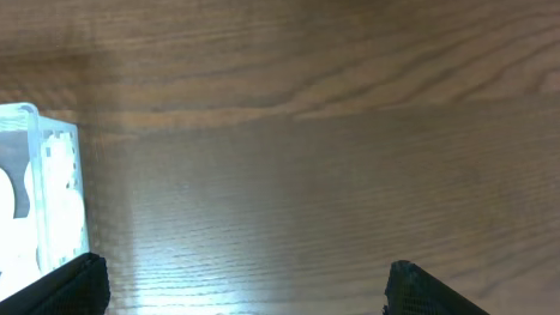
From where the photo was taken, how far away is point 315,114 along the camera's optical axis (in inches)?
13.72

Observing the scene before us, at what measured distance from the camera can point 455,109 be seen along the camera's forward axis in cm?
36.0

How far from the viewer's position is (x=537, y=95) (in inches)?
14.40

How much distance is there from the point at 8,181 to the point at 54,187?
5.9cm

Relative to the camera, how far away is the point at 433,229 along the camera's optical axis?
1.192ft

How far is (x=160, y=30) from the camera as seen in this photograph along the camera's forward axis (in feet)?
1.09

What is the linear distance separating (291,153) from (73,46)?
21.6cm

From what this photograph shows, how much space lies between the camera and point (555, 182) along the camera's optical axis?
1.218 ft

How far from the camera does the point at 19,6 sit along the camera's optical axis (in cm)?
31.9

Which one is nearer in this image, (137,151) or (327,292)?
(137,151)

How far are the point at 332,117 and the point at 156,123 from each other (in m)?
0.16

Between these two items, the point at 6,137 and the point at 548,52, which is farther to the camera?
the point at 548,52

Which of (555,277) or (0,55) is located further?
(555,277)

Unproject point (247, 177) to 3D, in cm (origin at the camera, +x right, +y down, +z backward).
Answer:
(-2.9, 1.8, -34.6)

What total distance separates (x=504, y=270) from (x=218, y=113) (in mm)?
293

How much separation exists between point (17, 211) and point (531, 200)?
46.0 cm

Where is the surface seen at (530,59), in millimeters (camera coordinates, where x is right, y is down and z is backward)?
(222, -88, -363)

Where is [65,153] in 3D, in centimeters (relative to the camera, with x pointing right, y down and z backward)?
(-17.9, -0.3, -30.9)

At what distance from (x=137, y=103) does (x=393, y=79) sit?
0.749ft

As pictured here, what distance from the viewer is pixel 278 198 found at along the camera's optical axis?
349 mm

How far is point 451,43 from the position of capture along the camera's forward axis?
356mm
